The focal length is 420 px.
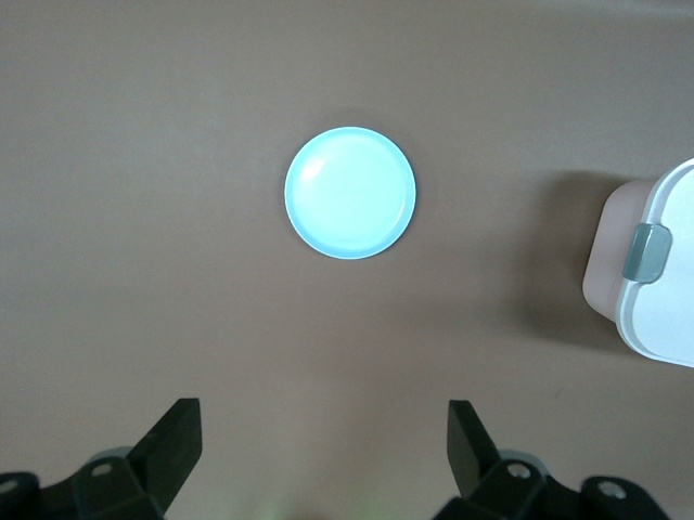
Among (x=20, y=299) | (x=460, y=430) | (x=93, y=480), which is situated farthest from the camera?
(x=20, y=299)

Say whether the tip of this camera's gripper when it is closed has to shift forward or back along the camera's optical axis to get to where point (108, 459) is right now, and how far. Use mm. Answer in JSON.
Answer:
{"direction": "back", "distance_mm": 55}

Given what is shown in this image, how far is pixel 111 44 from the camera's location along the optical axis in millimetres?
584

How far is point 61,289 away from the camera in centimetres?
64.4

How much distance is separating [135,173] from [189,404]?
0.566 metres

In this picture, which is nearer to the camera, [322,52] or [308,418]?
[322,52]

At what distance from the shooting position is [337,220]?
0.611 meters

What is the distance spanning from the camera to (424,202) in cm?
61.1

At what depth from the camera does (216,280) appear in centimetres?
63.7

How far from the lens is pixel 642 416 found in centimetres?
65.9

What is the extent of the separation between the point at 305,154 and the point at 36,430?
24.80 inches

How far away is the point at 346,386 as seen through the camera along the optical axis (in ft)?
2.167

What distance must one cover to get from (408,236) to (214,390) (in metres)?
0.390

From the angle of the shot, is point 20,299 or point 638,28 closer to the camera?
point 638,28

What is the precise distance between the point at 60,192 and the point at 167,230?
0.168 metres

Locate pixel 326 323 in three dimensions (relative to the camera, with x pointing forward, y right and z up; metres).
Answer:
(0.644, -0.036, -0.090)

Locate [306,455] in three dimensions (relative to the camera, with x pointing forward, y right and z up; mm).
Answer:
(682, -72, -311)

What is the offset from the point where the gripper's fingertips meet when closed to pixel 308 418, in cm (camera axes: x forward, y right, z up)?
(50.7, -5.7, -18.4)

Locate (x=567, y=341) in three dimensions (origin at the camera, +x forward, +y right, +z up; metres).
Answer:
(0.641, 0.333, -0.119)

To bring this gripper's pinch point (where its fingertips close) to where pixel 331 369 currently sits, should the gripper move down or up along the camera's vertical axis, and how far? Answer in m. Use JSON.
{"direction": "down", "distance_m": 0.102}

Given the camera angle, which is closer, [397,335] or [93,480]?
[93,480]

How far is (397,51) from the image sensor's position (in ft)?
1.896

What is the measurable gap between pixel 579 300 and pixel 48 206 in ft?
2.659

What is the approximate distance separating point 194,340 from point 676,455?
786mm

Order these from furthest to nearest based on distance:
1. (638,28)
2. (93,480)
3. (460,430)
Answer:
1. (638,28)
2. (460,430)
3. (93,480)

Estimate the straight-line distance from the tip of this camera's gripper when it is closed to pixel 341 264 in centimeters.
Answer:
46.9

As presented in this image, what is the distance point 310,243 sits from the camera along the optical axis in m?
0.608
